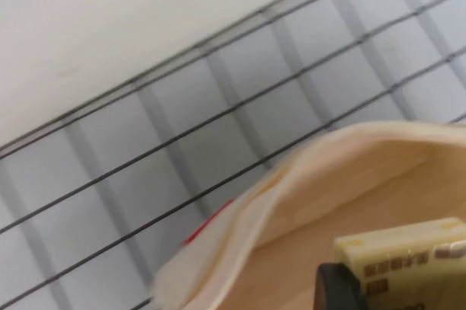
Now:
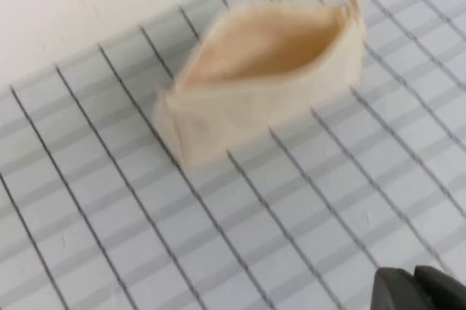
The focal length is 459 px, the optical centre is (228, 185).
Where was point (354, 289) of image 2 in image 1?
out of view
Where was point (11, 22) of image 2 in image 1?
out of view
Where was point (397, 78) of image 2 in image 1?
out of view
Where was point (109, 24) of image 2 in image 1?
[89, 90]
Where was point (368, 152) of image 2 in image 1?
out of view
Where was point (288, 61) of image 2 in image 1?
[388, 177]
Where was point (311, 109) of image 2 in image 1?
hidden
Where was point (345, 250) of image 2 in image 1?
out of view
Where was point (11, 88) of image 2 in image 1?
out of view
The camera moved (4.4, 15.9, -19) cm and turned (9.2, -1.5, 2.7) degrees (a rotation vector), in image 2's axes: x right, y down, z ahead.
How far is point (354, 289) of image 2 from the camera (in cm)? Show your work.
Same point in image 1: out of view, so can't triangulate
Depth ≈ 40.3 cm
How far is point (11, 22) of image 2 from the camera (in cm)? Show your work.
Same point in image 1: out of view, so can't triangulate
Depth ≈ 41.5 cm
